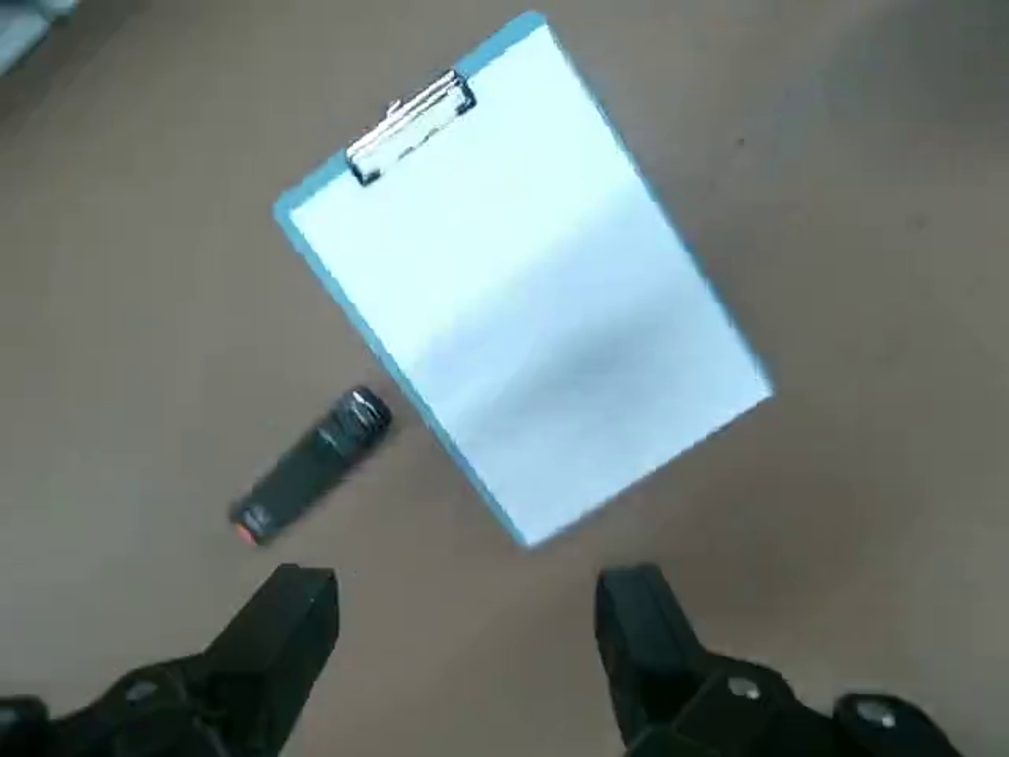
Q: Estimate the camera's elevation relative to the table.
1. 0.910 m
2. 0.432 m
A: 2
